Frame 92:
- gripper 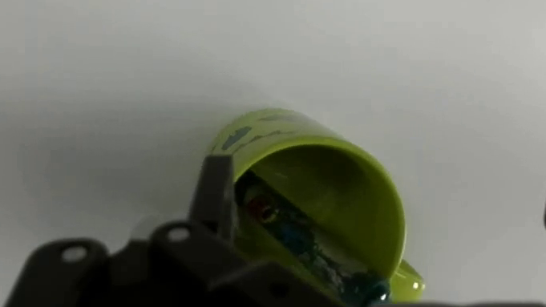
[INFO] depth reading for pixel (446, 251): 36.8 cm.
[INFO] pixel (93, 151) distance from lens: 32.0 cm.
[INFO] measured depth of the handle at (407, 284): 28.8 cm.
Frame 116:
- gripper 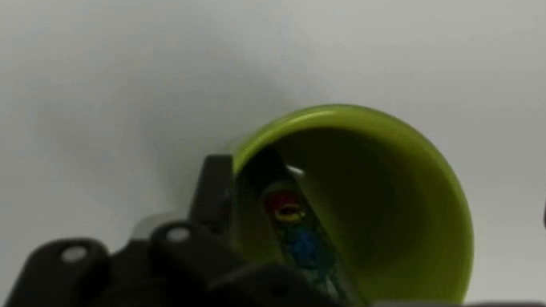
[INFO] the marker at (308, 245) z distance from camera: 20.1 cm.
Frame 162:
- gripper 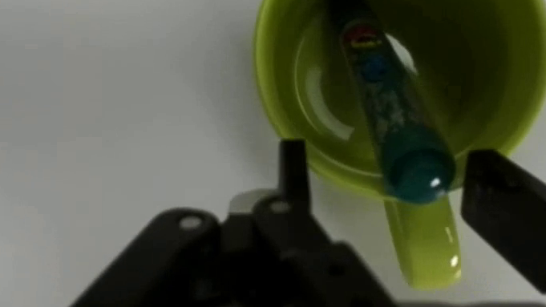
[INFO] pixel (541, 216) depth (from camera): 12.6 cm.
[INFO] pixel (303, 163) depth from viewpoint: 14.9 cm.
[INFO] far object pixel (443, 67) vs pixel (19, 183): Pixel (19, 183).
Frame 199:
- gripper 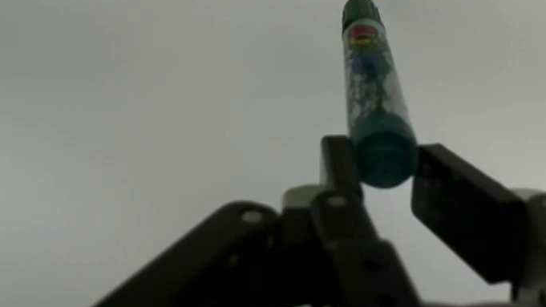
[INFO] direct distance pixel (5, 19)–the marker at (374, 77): 30.9 cm.
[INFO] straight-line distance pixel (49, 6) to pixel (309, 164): 20.6 cm.
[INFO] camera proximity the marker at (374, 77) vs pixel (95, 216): The marker at (374, 77).
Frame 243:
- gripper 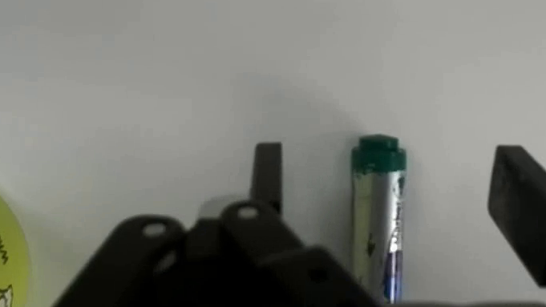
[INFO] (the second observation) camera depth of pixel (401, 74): 28.3 cm.
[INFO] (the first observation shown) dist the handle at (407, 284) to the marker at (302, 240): 6.1 cm.
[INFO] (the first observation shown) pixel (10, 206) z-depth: 31.9 cm.
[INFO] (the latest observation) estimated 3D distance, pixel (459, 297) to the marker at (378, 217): 5.0 cm.
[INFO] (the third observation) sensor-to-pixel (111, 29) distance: 27.2 cm.
